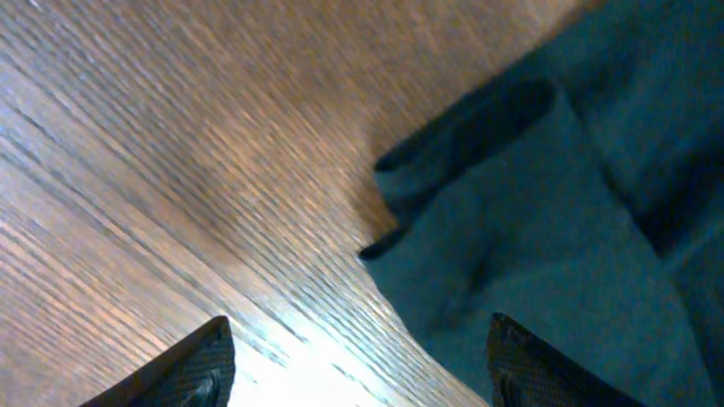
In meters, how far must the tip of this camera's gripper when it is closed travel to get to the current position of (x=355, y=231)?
0.033

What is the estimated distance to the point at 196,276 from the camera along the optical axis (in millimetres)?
110

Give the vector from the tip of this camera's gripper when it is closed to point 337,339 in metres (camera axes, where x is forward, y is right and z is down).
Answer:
(0.029, -0.008, 0.012)

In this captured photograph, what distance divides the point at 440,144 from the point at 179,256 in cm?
8.4

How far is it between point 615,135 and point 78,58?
0.160 metres

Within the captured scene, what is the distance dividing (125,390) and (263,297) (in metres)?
0.057

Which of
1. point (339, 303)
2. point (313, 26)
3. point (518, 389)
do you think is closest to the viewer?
point (518, 389)

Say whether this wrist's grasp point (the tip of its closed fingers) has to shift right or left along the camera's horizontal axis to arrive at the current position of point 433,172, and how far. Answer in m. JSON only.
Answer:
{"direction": "right", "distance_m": 0.022}

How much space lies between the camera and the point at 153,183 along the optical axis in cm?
10.1

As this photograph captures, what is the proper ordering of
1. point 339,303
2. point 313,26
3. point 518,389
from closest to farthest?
point 518,389, point 313,26, point 339,303

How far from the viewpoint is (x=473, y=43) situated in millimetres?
111

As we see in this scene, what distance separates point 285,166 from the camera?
10.8cm

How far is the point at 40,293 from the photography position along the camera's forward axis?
0.102m

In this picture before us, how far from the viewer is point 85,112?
9.4 centimetres

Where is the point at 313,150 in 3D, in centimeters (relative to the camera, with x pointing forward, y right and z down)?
(10.8, -1.4, -1.6)

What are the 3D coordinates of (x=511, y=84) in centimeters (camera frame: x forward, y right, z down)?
(11.4, 4.7, -3.8)

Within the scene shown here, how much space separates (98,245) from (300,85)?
7.2 cm

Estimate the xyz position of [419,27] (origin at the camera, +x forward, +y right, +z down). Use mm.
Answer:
(106, 16, -51)

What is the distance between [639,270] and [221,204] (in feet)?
0.456

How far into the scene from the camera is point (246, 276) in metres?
0.113

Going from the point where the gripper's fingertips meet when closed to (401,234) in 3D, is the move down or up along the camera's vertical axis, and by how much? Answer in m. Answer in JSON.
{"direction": "up", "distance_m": 0.024}

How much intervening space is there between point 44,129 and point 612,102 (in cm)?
16.6

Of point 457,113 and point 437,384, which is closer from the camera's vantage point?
point 457,113

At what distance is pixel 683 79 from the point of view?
12.2 centimetres

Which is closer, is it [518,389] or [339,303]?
[518,389]

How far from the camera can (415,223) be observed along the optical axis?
0.113 m

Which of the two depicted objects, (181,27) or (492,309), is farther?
(492,309)
